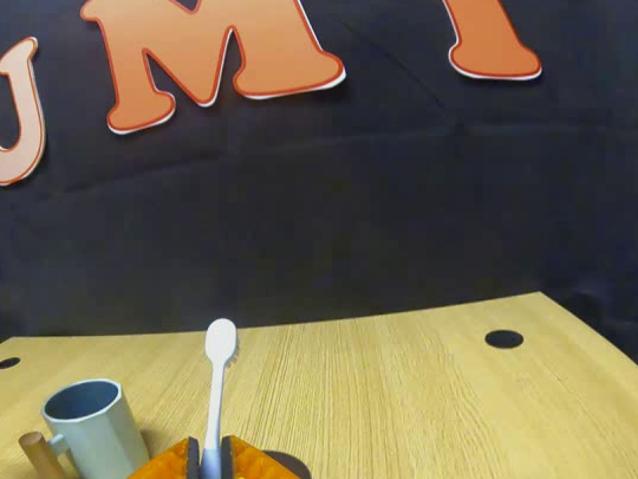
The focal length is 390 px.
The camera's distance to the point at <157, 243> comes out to 58 cm.
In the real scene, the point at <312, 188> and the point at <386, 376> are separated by 30 cm, point to point.
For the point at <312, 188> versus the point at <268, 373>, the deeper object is the point at <312, 188>.
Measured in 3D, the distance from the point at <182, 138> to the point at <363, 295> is 38 cm.
